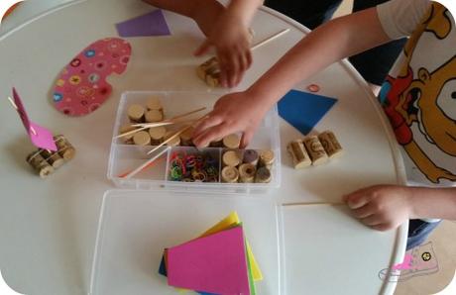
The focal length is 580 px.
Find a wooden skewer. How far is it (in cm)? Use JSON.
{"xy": [158, 123], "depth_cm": 83.5}
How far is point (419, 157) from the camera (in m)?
0.90
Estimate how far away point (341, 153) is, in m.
0.84
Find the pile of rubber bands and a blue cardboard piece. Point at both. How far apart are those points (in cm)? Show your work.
Pile of rubber bands: at (193, 167), depth ≈ 81.6 cm
Blue cardboard piece: at (304, 109), depth ≈ 88.6 cm
Gap across the image ≈ 18.7 cm
Depth gap = 88.6 - 81.6 = 7.0 cm
Distance = sqrt(gap across the image^2 + depth gap^2) = sqrt(18.7^2 + 7.0^2) = 20.0 cm
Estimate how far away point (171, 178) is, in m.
0.81
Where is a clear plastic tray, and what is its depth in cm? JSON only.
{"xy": [161, 166], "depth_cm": 82.8}
